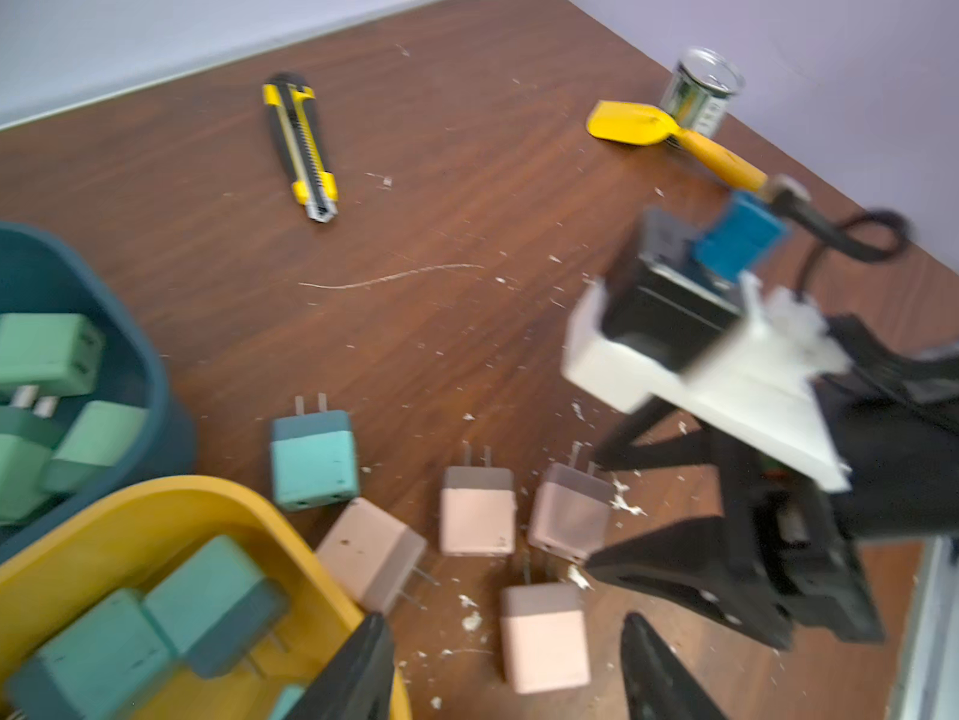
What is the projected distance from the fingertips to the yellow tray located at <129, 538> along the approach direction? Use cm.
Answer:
6.6 cm
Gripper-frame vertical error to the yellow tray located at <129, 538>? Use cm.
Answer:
Down: 4.3 cm
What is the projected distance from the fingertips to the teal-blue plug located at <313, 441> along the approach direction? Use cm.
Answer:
12.4 cm
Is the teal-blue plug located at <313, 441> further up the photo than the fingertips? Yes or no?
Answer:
Yes
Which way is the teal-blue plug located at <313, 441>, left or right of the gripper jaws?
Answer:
Left
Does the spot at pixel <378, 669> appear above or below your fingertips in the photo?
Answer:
Below
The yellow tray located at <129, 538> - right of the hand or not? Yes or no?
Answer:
No
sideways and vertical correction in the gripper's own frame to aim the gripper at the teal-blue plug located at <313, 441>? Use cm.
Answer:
Left: 10.2 cm / down: 3.6 cm
